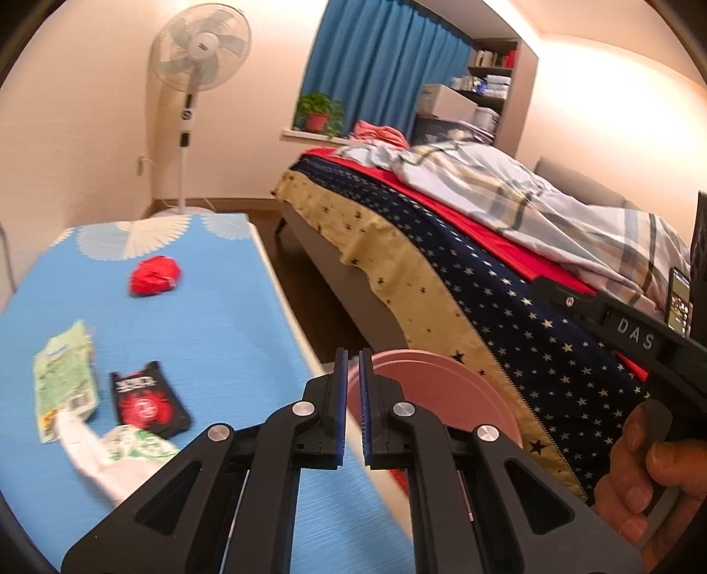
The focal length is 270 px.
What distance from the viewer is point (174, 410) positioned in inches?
6.91

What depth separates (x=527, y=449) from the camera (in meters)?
0.272

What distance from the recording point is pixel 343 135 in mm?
1943

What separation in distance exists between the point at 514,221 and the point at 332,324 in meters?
0.609

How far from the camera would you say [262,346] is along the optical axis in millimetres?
268

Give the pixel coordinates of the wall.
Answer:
[619,110]

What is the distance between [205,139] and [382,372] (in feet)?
4.767

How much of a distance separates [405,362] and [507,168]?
1.904 feet

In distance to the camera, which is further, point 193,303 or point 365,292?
point 365,292

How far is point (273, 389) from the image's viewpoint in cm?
22.9

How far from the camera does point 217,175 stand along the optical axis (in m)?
1.289

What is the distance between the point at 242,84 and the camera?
1.045 m

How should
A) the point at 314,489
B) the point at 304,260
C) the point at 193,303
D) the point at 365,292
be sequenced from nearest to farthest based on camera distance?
the point at 314,489 < the point at 193,303 < the point at 365,292 < the point at 304,260

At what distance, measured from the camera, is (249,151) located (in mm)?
1307

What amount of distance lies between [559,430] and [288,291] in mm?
897

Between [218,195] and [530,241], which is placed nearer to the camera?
[530,241]

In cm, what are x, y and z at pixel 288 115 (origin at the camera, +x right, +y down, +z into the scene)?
(-37.1, -97.7, 128.7)

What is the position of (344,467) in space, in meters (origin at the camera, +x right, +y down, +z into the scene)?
(-0.008, 0.138, 0.178)

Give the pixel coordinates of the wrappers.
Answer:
(66, 379)
